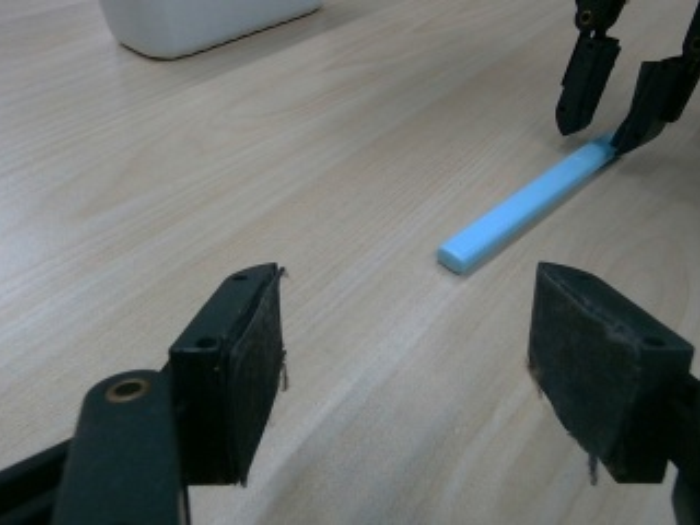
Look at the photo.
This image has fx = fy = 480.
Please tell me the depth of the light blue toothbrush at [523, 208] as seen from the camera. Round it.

approximately 18 centimetres

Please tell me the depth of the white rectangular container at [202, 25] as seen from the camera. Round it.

approximately 28 centimetres

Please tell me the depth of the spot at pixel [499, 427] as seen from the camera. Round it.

approximately 13 centimetres

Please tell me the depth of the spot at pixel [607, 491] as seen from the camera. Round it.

approximately 11 centimetres

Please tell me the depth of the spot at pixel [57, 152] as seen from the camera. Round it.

approximately 22 centimetres

